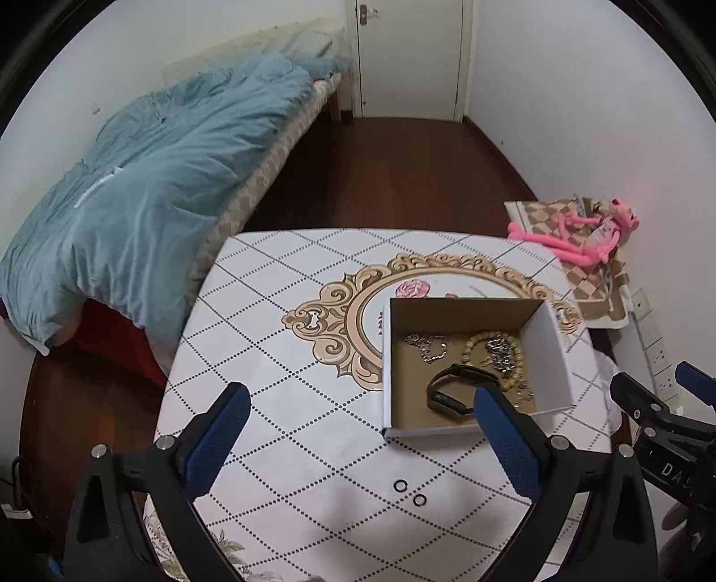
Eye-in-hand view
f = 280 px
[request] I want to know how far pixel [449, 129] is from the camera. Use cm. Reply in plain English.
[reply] Maybe 180.7 cm.
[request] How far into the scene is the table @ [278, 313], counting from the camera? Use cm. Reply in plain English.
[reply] I'd say 33.8 cm.
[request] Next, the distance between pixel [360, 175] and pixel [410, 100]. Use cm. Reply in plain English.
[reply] That's roughly 116.9 cm.
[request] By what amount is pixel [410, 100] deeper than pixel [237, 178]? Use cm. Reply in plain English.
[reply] Pixel [410, 100] is 130.9 cm farther back.
